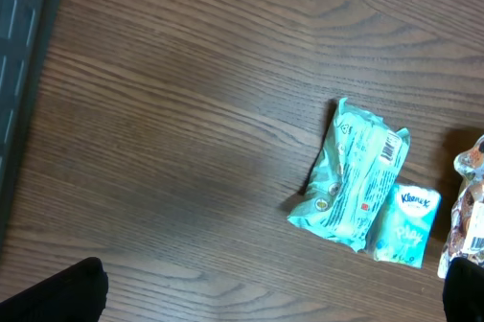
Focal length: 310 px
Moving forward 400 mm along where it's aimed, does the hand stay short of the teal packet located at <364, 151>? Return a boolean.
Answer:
false
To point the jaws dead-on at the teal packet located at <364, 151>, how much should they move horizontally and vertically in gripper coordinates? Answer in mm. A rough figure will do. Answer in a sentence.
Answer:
It's 92 mm to the right and 36 mm down.
